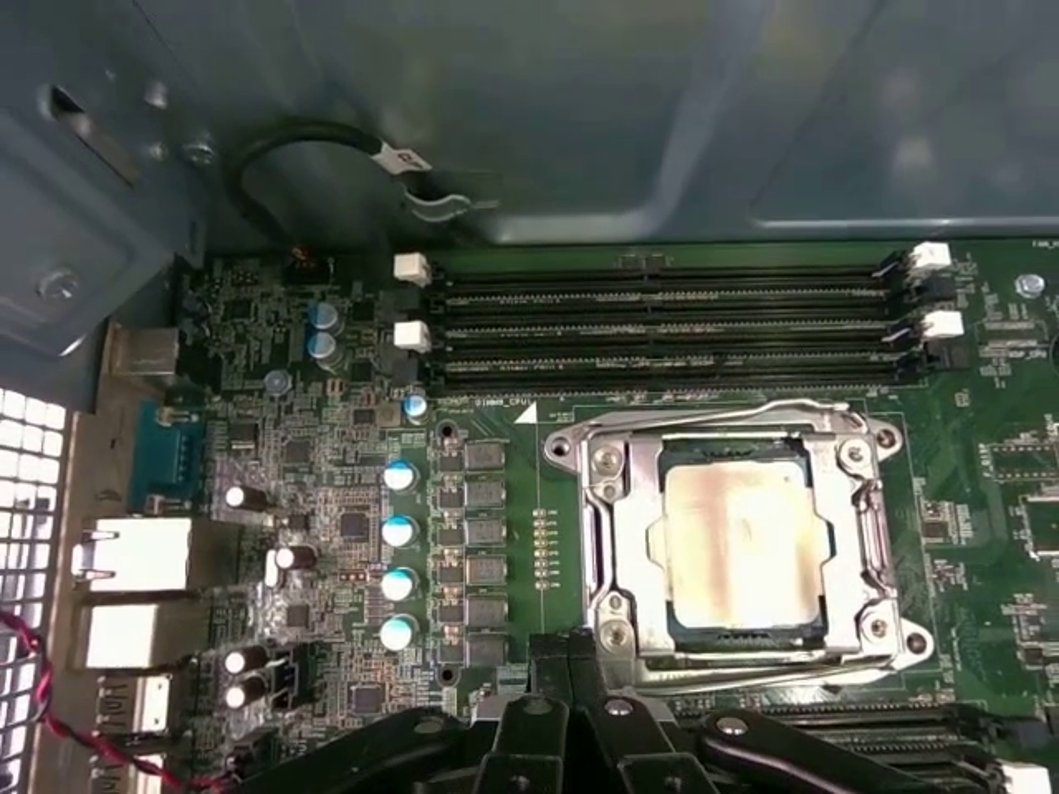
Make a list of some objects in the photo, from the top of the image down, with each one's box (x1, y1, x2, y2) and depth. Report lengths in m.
black cable: [223, 121, 440, 255], 0.172 m
green motherboard: [174, 240, 1059, 768], 0.187 m
black memory slot: [445, 265, 882, 296], 0.197 m
black memory slot: [443, 293, 892, 328], 0.195 m
blue cylindrical capacitor: [308, 301, 343, 334], 0.187 m
blue cylindrical capacitor: [306, 332, 346, 374], 0.185 m
black memory slot: [432, 361, 917, 395], 0.191 m
blue cylindrical capacitor: [402, 394, 429, 425], 0.181 m
silver cpu processor: [544, 399, 933, 695], 0.173 m
blue cylindrical capacitor: [382, 460, 419, 493], 0.177 m
blue cylindrical capacitor: [381, 514, 419, 548], 0.174 m
blue cylindrical capacitor: [381, 567, 419, 602], 0.171 m
blue cylindrical capacitor: [379, 614, 419, 652], 0.168 m
black memory slot: [803, 721, 963, 748], 0.169 m

